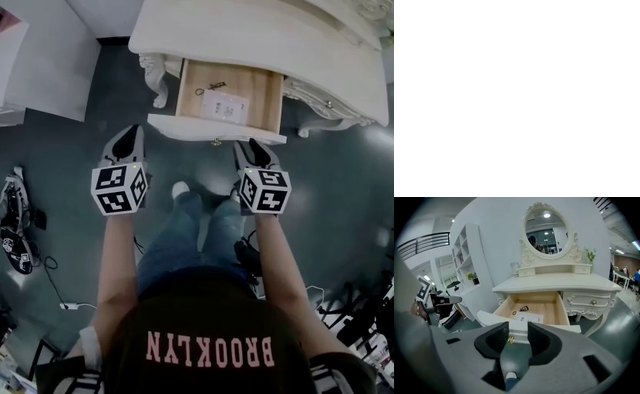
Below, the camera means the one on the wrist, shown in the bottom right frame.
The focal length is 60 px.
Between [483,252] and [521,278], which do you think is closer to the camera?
[521,278]

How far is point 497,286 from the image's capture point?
48.0 centimetres

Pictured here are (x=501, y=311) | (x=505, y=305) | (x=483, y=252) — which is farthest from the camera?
(x=483, y=252)

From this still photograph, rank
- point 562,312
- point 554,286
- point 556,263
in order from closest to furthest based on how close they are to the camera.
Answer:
point 562,312
point 554,286
point 556,263

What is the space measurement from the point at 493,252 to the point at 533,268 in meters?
0.690

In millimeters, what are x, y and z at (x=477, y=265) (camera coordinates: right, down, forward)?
(-614, -436, 744)

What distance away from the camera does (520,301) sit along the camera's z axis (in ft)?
1.437

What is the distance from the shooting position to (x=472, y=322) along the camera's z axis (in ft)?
3.595

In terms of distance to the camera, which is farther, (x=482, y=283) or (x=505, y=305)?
(x=482, y=283)

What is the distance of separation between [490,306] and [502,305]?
2.676ft

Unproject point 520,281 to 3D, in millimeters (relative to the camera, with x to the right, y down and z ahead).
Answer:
(25, -91, 437)

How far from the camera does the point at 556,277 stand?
1.215ft

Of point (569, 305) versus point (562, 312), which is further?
point (569, 305)

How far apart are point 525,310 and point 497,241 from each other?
95.0 cm

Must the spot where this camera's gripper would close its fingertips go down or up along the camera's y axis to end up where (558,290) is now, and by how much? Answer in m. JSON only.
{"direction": "up", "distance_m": 0.070}

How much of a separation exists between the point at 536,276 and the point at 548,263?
0.222 m

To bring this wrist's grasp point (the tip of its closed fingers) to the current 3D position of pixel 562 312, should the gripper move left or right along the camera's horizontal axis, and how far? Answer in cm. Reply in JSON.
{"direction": "right", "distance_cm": 19.3}

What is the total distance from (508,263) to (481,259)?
19.21 inches

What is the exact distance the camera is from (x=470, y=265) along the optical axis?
1047 mm

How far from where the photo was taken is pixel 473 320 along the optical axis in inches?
44.15

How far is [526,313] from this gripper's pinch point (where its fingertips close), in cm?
21.9

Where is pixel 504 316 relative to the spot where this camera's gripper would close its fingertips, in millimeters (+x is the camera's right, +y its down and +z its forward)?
(-67, 77, 206)

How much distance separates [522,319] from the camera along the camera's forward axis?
28.1 centimetres

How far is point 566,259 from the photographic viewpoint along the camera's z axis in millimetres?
421

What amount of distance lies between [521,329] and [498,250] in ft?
3.114

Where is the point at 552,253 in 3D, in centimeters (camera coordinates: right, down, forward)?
(36.5, -41.1, 46.8)

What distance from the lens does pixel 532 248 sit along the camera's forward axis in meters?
0.502
